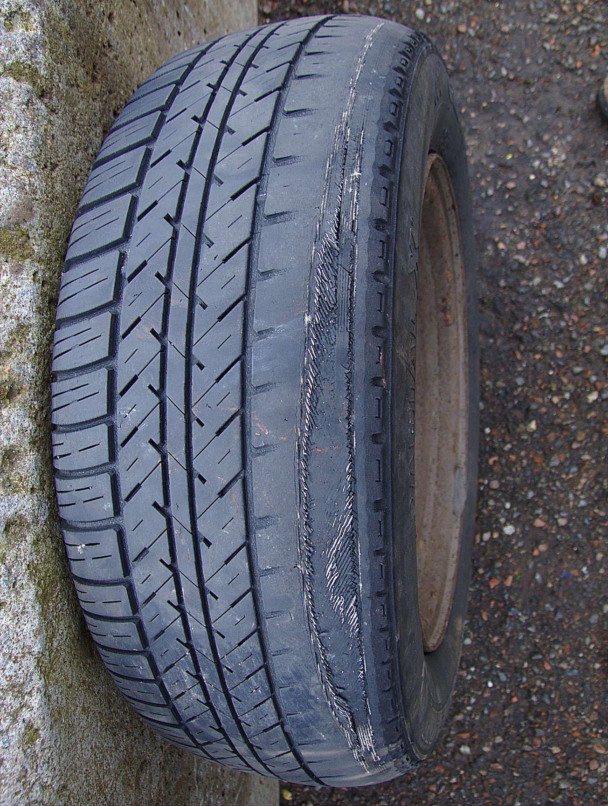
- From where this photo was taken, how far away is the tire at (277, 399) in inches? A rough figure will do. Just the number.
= 26
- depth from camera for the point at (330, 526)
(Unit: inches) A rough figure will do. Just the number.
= 26
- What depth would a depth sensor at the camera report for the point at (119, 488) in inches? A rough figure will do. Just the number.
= 28
